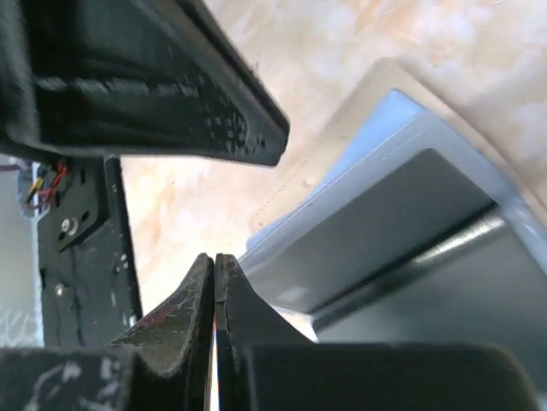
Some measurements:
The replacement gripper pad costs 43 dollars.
What's the range from the camera to the point at <461, 129>? [centimetres] Roughly is fine. Number only.
Answer: 18
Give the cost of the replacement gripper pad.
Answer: The replacement gripper pad costs 43 dollars.
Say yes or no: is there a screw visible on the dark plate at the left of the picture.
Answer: Yes, there is a screw on the dark plate at the left.
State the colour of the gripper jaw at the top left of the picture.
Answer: The gripper jaw at the top left is black.
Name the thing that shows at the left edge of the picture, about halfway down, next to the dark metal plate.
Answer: Some thin coloured wires
